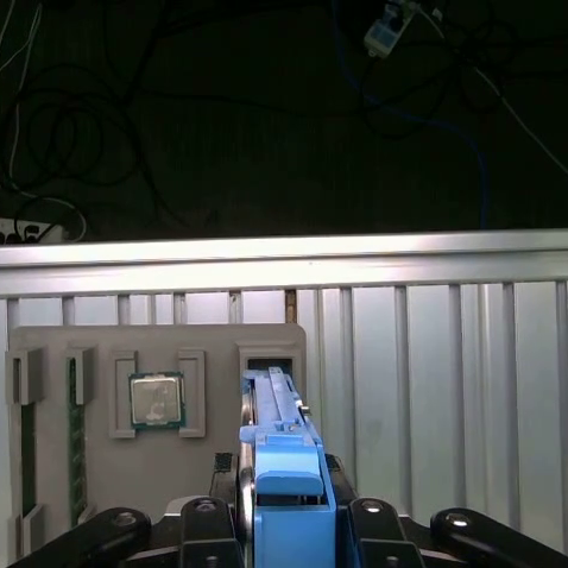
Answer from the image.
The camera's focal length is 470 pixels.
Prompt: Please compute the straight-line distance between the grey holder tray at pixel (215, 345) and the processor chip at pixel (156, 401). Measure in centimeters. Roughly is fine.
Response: 5 centimeters

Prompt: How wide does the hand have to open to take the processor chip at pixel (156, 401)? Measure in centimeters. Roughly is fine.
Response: 4 centimeters

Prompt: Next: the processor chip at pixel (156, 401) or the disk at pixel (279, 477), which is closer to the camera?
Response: the disk

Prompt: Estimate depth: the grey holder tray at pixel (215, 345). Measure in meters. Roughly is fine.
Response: 0.33 meters

